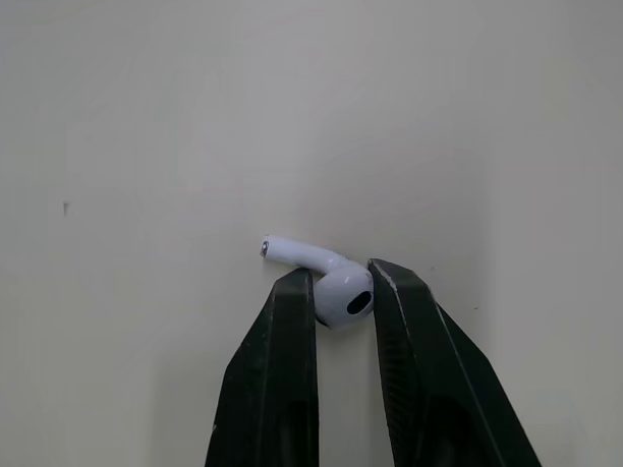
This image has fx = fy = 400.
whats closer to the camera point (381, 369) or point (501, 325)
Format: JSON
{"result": "point (381, 369)"}

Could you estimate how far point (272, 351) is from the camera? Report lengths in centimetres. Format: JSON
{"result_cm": 6.7}

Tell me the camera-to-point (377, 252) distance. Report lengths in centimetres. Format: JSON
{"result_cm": 10.3}

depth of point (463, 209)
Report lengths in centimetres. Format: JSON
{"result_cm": 10.5}

